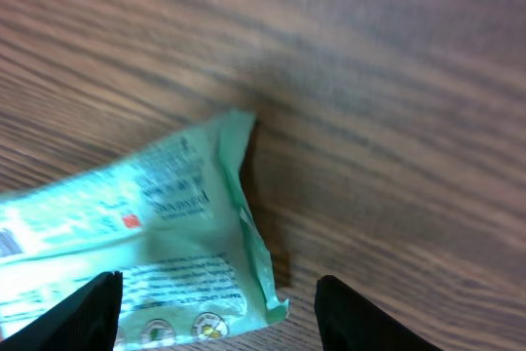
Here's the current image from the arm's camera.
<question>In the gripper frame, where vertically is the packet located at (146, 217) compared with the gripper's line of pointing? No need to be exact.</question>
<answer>Up by 1 cm.</answer>
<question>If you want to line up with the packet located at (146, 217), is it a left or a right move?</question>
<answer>Left.</answer>
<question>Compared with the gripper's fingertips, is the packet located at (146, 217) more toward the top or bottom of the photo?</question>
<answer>Top.</answer>
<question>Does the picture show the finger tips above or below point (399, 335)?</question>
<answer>Above.</answer>
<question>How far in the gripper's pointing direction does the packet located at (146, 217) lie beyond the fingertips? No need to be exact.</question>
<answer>2 cm.</answer>
